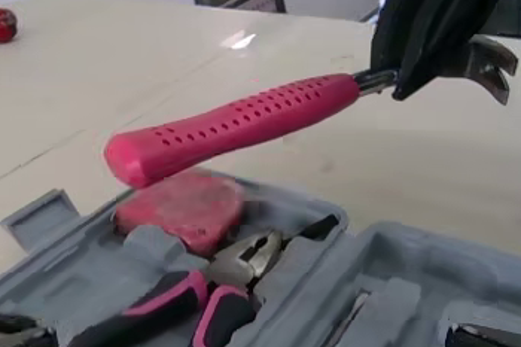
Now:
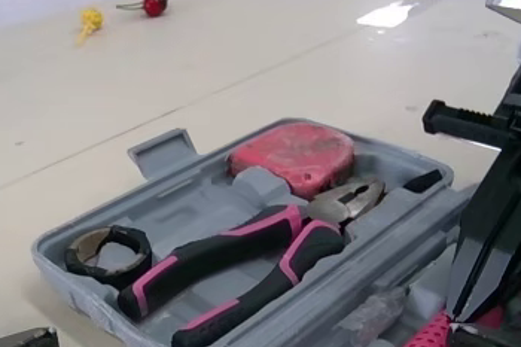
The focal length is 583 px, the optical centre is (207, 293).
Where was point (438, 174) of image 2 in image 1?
[334, 219]
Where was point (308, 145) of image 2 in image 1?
[197, 195]
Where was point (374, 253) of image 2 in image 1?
[290, 320]
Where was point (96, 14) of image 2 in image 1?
out of view
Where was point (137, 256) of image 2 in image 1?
out of view
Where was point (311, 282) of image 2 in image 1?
out of view
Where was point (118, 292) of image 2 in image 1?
out of view
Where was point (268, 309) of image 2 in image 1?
out of view
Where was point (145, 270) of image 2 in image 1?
out of view
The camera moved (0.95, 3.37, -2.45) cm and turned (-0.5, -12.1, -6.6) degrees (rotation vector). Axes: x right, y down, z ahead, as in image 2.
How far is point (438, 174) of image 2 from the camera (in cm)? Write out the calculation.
Same point in image 1: (334, 219)
Lens distortion: small
Corrected for the turn = (334, 219) rotated by (0.5, 12.1, 6.6) degrees = (480, 232)
Disparity in y = 232 - 174 = 58 px
Pixels from centre = 232 - 293 = -61 px
Depth = (focal length × move down - pixels from centre × move ahead) / disparity = (583 × 3.37 - (-61) × (-2.45)) / 58 = (1964.71 - 149.45) / 58 = 1815.26 / 58 = 31.3 cm
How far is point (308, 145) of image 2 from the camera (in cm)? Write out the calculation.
Same point in image 1: (197, 195)
Lens distortion: small
Corrected for the turn = (197, 195) rotated by (0.5, 12.1, 6.6) degrees = (333, 194)
Disparity in y = 194 - 145 = 49 px
Pixels from centre = 194 - 293 = -99 px
Depth = (focal length × move down - pixels from centre × move ahead) / disparity = (583 × 3.37 - (-99) × (-2.45)) / 49 = (1964.71 - 242.55) / 49 = 1722.16 / 49 = 35.1 cm
